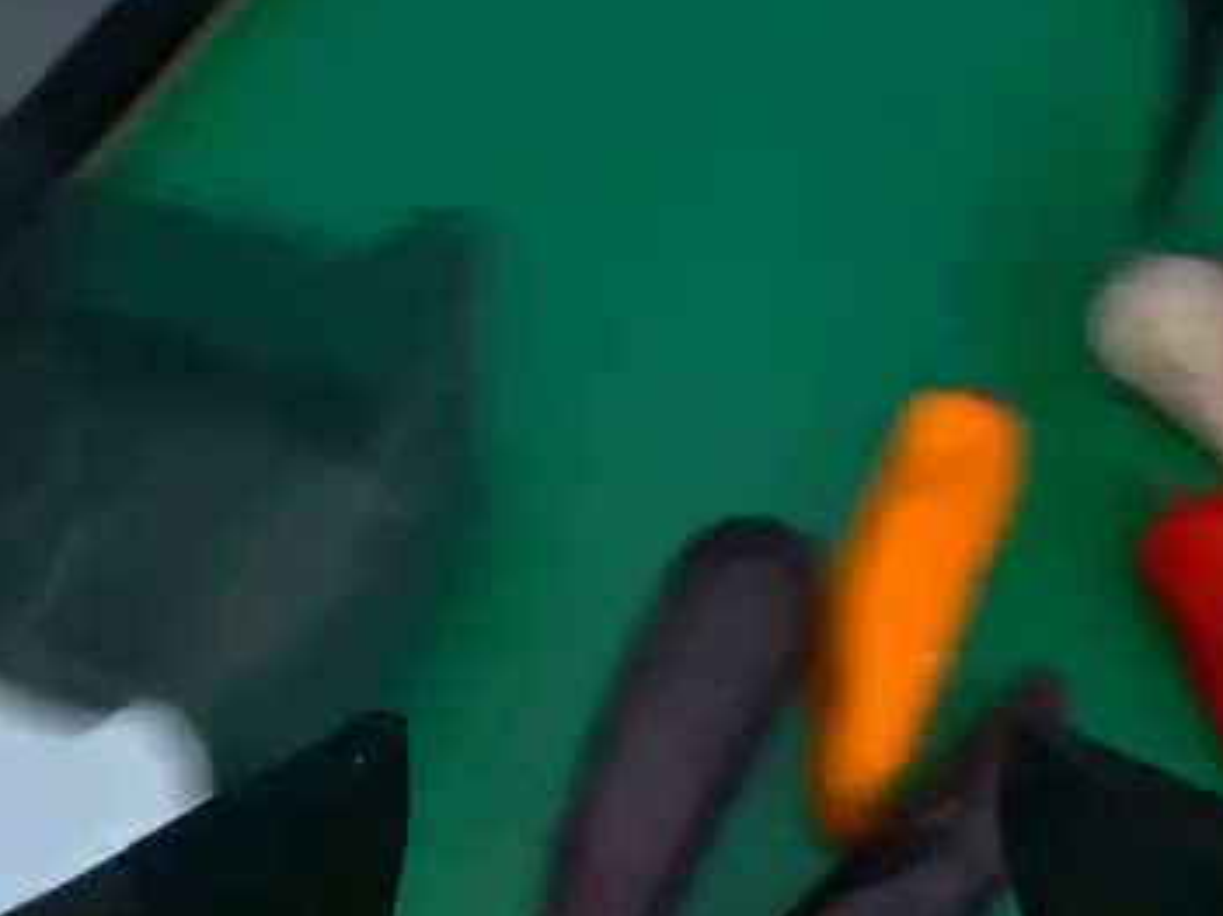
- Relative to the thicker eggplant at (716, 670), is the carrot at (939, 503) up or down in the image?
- up
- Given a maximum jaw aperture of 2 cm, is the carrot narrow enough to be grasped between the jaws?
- no
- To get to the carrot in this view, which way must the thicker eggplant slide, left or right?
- right
